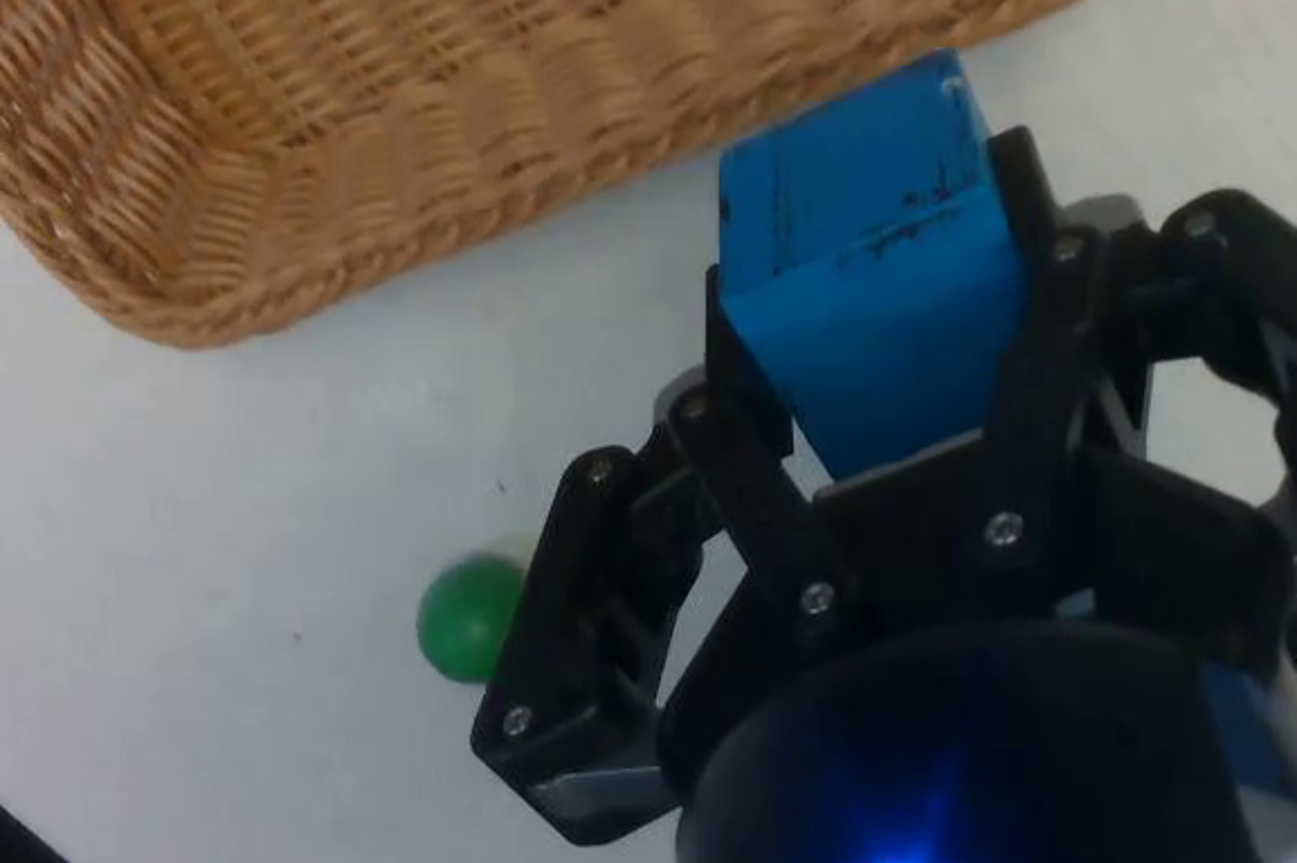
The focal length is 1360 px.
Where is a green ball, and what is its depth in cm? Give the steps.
Position in the image: (466, 605)
Endpoints: (443, 673), (487, 555)
Apparent size = √((487 - 443)² + (673 - 555)²) = 126 px
Real size ≈ 4.3 cm
Depth = focal length × real size / apparent size = 1360 × 4.3 / 126 = 46.4 cm
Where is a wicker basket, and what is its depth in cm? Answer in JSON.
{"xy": [282, 93], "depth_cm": 38.7}
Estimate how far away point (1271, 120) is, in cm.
38.8
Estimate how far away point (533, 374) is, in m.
0.451
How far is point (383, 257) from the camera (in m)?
0.359
